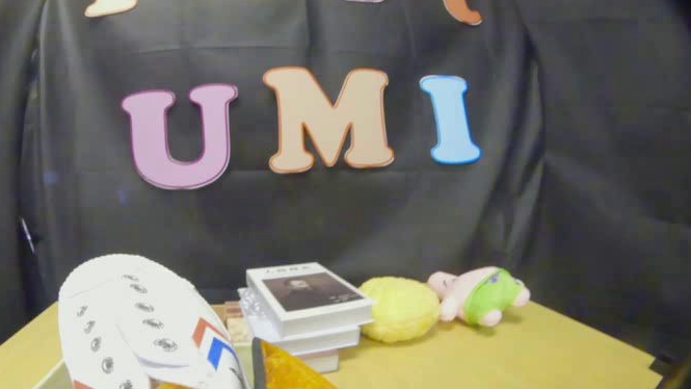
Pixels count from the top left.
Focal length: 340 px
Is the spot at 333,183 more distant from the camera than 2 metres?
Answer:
nope
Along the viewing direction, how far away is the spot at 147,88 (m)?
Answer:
0.80 metres
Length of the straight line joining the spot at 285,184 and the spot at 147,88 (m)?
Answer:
0.51 metres
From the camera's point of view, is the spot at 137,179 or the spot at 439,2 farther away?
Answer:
the spot at 439,2
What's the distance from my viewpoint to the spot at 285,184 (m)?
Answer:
0.96 metres
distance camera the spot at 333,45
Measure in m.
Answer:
0.98 metres
